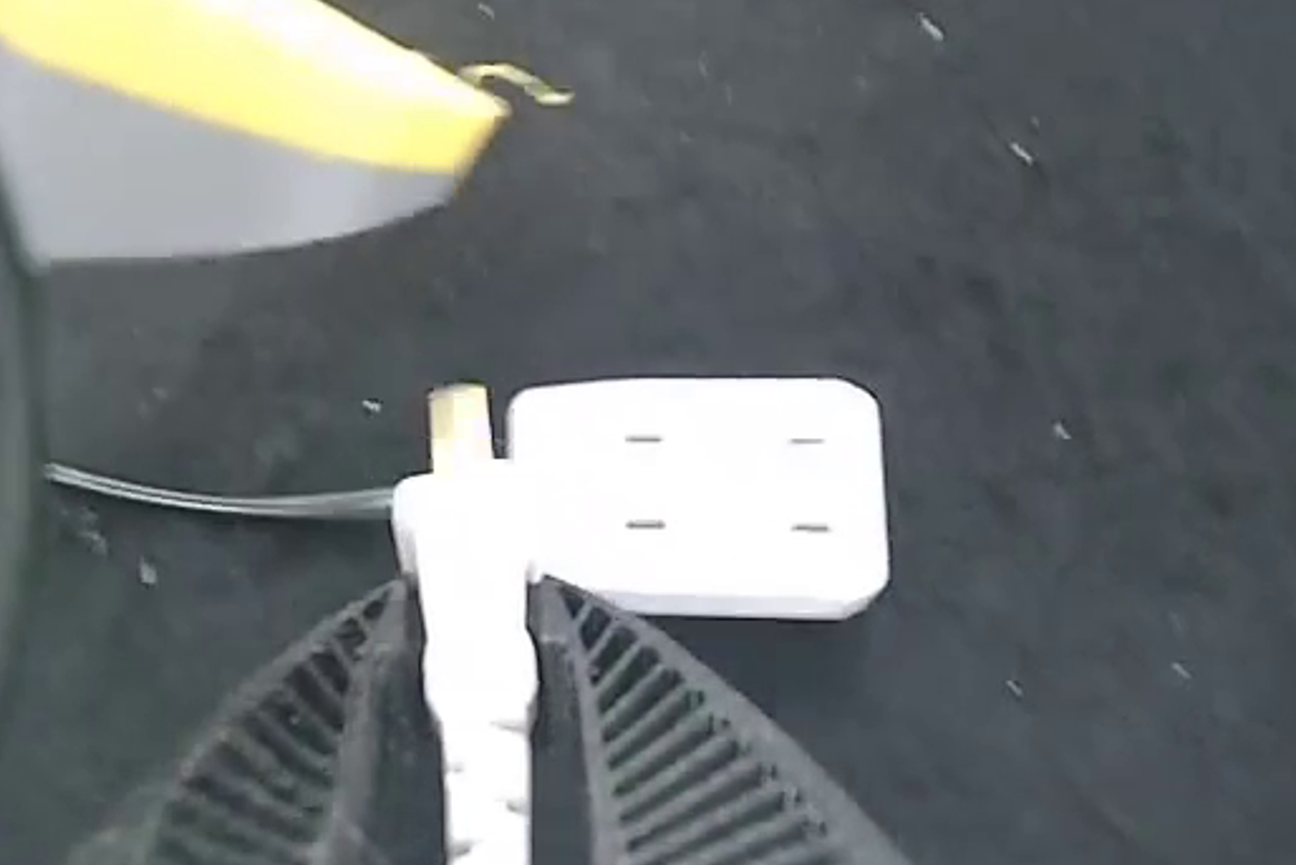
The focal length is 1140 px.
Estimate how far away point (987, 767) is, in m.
0.158
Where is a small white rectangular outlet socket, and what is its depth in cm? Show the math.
Pixel: (702, 498)
Endpoints: (699, 379), (699, 614)
Size in the image = 614 - 379 = 235 px
Physical size ≈ 3.1 cm
Depth = focal length * physical size / size in the image = 1140 * 3.1 / 235 = 15.0 cm
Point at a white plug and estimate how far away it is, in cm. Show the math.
Pixel: (460, 515)
Endpoints: (425, 656), (530, 641)
Size in the image = sqrt((530 - 425)^2 + (656 - 641)^2) = 106 px
Physical size ≈ 1.1 cm
Depth = focal length * physical size / size in the image = 1140 * 1.1 / 106 = 11.8 cm
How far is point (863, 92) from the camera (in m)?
0.187
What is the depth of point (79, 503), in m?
0.169
